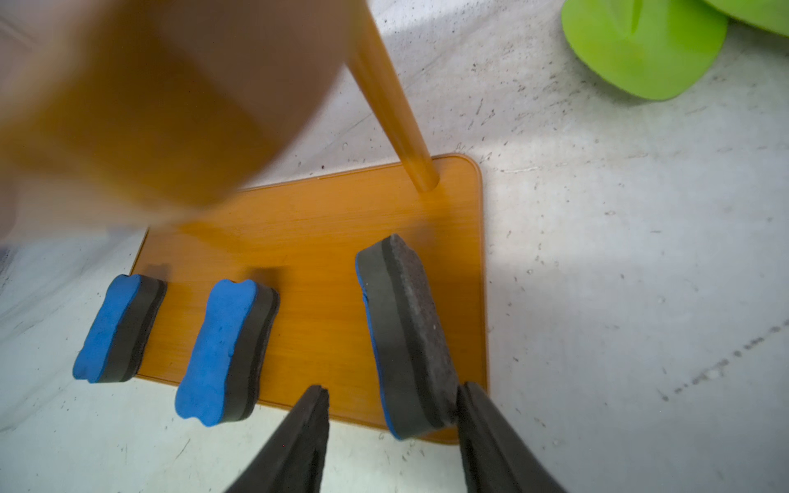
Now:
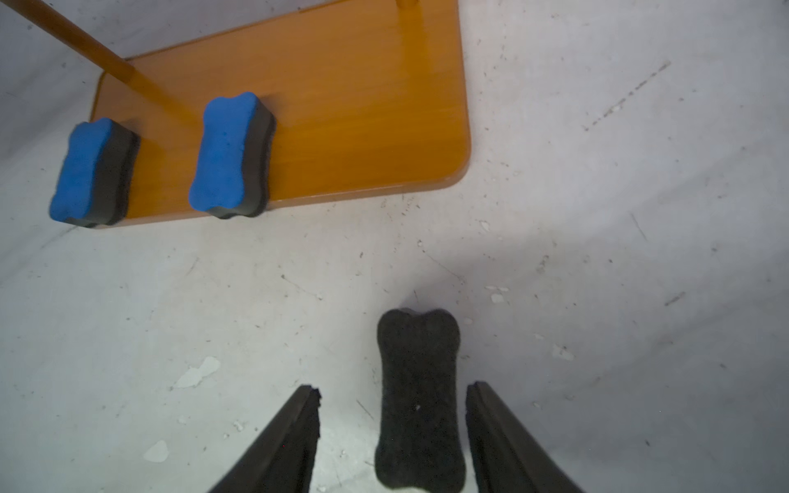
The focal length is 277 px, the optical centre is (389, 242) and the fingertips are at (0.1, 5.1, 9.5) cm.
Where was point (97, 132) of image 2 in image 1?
[128, 288]
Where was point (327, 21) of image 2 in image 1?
[343, 193]
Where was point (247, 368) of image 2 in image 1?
out of view
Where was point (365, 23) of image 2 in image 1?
[381, 202]
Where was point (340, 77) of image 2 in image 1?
[347, 262]
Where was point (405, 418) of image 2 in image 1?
out of view
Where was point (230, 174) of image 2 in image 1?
[214, 383]
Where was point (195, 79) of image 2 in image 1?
[222, 234]
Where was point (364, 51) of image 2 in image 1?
[375, 236]
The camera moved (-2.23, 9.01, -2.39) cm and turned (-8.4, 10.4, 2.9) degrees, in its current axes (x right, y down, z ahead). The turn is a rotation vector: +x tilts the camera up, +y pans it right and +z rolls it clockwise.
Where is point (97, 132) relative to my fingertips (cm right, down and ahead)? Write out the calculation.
In image 1: (128, 288)
Lens distortion: small
With the camera's turn undone = (128, 288) rotated by (8.4, -10.4, -2.9) degrees = (22, 270)
Disparity in y = 270 - 132 = 138 px
Pixels from centre = 270 - 242 = 28 px
Depth = (focal length * move down - pixels from centre * move ahead) / disparity = (277 * 9.01 - 28 * (-2.39)) / 138 = (2495.77 - (-66.92)) / 138 = 2562.69 / 138 = 18.6 cm
Right of the camera ≈ -19.7 cm
Down from the camera ≈ -6.9 cm
From the fingertips = (right, down, depth) - fingertips = (-19.7, -6.9, 18.6) - (0.1, 5.1, 9.5) = (-19.8, -12.0, 9.1) cm
Between the fingers? no
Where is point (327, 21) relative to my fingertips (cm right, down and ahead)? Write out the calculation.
In image 1: (343, 193)
Lens distortion: small, but non-square pixels can throw off triangulation
Depth ≈ 19.6 cm
Right of the camera ≈ -4.4 cm
Down from the camera ≈ -14.6 cm
From the fingertips = (right, down, depth) - fingertips = (-4.4, -14.6, 19.6) - (0.1, 5.1, 9.5) = (-4.5, -19.7, 10.1) cm
Between the fingers? no
